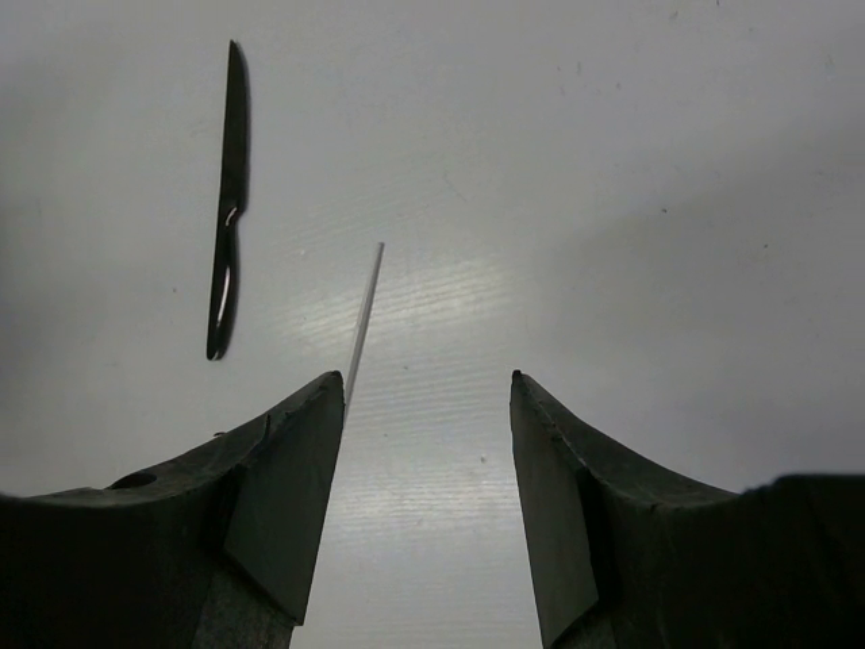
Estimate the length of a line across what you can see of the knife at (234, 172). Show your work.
Real span ~ 20.4 cm
Edges: (220, 358), (243, 56)
Apparent span = sqrt((243 - 220)**2 + (358 - 56)**2) = 303 px
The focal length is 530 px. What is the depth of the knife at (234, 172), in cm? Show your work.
Distance from the camera = focal length * real span / apparent span = 530 * 20.4 / 303 = 35.7 cm
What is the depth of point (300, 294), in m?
0.336
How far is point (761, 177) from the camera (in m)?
0.251
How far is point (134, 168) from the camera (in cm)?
38.7
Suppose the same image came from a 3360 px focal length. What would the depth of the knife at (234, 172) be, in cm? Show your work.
Distance from the camera = focal length * real span / apparent span = 3360 * 20.4 / 303 = 226.2 cm
